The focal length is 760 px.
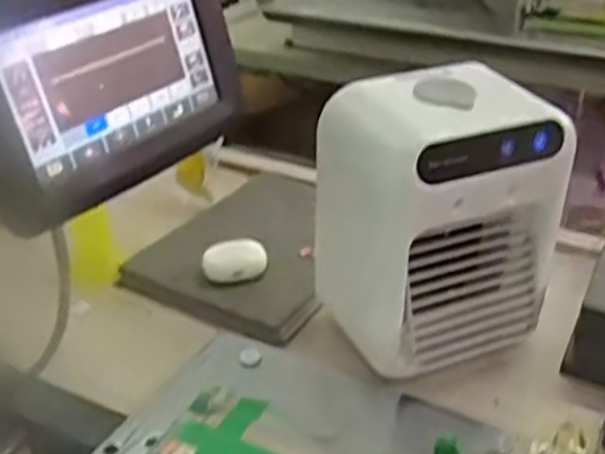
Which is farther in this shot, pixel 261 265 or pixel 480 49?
pixel 480 49

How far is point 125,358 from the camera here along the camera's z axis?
2.057 ft

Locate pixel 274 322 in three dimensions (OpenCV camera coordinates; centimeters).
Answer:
(-2.3, 8.0, 63.5)

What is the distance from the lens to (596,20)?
127.0cm

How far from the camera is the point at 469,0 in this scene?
163.0cm

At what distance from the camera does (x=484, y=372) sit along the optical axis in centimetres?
58.2

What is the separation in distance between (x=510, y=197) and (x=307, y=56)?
105.0 cm

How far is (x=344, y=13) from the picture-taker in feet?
4.491

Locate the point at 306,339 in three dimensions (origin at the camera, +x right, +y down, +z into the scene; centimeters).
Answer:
(0.3, 9.2, 62.3)

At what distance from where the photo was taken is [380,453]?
532 mm

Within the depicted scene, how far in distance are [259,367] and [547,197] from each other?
25.4 centimetres

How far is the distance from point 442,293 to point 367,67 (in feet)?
3.202

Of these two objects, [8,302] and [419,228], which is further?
[8,302]

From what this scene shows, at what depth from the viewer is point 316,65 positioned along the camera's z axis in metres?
1.543

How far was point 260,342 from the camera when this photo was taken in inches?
24.39

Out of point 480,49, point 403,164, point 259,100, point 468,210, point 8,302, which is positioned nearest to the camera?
point 403,164

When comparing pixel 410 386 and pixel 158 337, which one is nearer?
pixel 410 386

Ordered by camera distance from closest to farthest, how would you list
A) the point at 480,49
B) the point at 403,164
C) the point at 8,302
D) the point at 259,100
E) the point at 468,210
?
the point at 403,164
the point at 468,210
the point at 8,302
the point at 480,49
the point at 259,100

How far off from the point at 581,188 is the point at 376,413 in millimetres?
1772

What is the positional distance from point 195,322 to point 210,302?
2.1 centimetres

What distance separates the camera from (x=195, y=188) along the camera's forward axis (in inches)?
32.47

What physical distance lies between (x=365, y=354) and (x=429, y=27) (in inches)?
31.59

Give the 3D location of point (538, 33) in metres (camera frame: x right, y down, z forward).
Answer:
(0.395, -0.323, 1.269)
